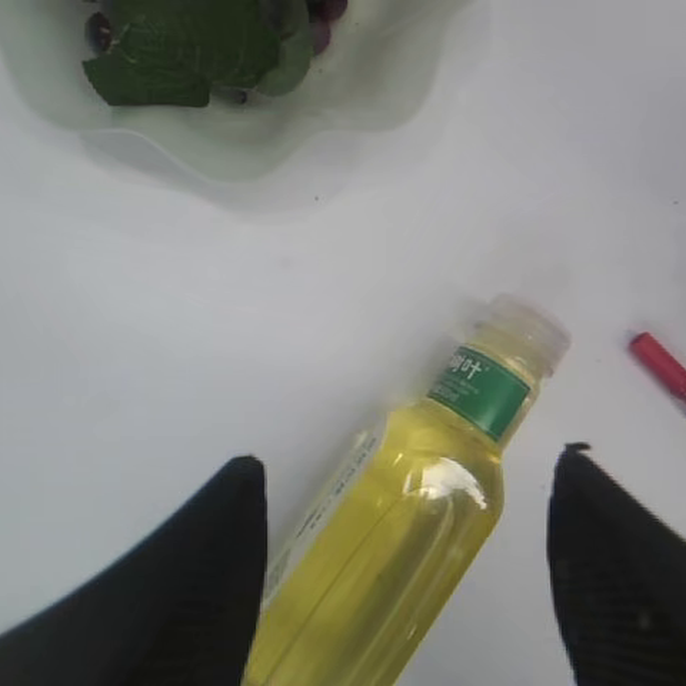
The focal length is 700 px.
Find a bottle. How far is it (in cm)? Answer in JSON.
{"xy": [382, 549], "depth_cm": 27.6}
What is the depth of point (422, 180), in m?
0.347
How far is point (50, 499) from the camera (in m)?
0.310
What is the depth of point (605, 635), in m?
0.094
